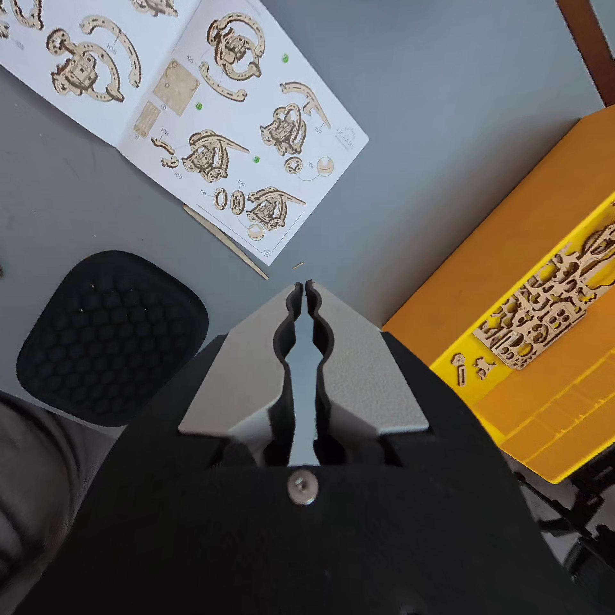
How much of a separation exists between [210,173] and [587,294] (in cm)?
41.0

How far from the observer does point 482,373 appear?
320 mm

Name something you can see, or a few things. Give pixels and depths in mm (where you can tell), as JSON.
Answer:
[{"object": "yellow bin", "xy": [519, 299]}, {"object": "thin wooden stick", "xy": [226, 241], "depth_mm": 236}, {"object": "cut-out wooden sheet", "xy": [539, 319], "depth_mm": 297}]

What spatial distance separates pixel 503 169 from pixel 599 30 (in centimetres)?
11.6

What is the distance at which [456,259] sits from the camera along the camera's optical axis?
25.2cm

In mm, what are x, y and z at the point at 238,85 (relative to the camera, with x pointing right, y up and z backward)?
(-50, 163, -189)

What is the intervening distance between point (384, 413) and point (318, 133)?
0.223 metres

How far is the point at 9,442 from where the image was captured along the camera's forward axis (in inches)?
11.59

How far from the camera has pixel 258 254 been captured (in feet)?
0.803

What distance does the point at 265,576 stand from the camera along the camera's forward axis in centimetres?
4.0

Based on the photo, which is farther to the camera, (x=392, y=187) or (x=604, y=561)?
(x=604, y=561)

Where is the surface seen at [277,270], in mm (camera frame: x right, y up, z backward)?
(-30, 37, -253)

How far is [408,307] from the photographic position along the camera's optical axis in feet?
0.877

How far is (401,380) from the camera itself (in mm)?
77

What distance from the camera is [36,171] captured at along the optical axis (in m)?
0.203

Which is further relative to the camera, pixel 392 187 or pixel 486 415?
pixel 486 415

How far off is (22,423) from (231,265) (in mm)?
334
